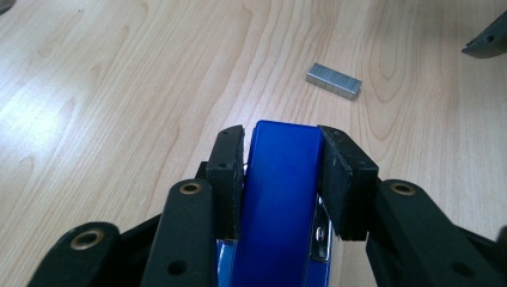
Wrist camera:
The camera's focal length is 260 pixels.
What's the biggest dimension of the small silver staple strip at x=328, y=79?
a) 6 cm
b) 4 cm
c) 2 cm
b) 4 cm

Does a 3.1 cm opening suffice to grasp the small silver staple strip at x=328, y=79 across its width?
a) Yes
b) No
a) Yes

